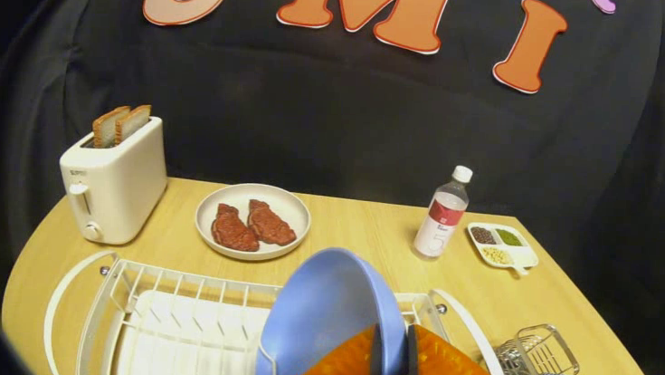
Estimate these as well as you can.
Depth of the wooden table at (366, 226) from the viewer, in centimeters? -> That's 54.1 cm.
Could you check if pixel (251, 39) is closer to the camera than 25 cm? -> no
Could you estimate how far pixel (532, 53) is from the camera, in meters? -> 0.513 m or so.
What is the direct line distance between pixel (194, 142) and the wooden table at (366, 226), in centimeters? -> ~45.1 cm
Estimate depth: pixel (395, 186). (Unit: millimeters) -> About 698 mm from the camera.
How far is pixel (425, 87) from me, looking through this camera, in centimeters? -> Close to 57.5 cm.
